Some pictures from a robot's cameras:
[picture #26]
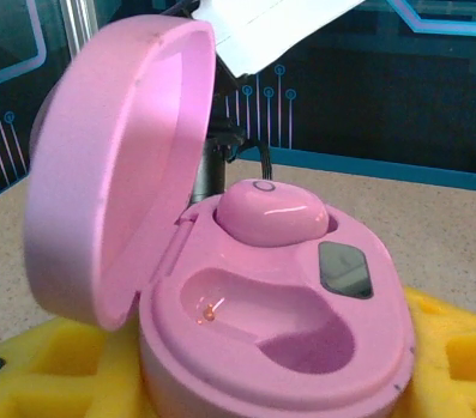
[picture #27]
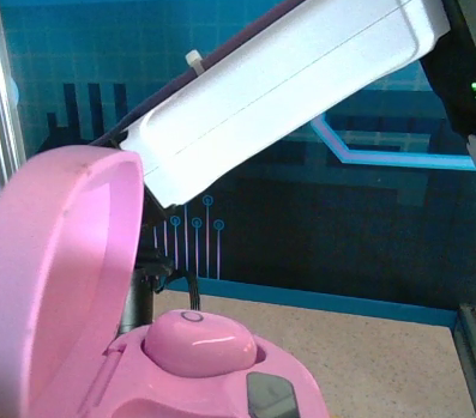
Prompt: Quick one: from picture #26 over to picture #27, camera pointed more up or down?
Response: up

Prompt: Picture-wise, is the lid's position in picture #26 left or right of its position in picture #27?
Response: right

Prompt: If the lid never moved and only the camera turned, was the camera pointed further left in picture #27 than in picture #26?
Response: no

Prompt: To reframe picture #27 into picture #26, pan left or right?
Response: left

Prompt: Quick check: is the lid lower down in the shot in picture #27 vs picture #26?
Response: yes

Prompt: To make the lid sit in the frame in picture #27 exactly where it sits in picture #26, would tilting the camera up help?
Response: no

